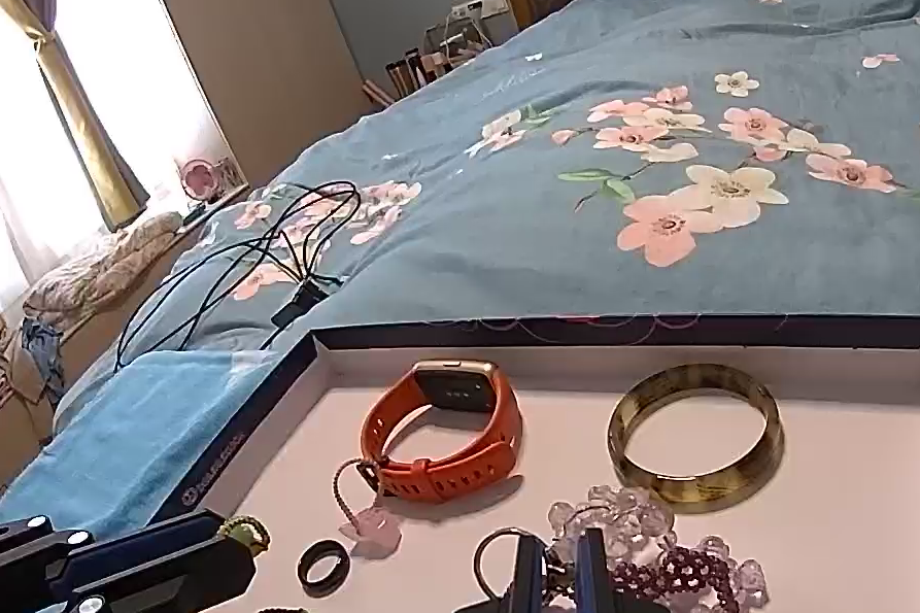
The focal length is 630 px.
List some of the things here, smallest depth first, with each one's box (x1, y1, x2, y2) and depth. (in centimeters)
1. brown bangle bracelet: [608, 364, 784, 512], 20.0 cm
2. pink pendant hair tie: [332, 458, 401, 559], 22.8 cm
3. orange smartwatch: [361, 360, 522, 503], 26.6 cm
4. black cable: [113, 180, 364, 371], 96.2 cm

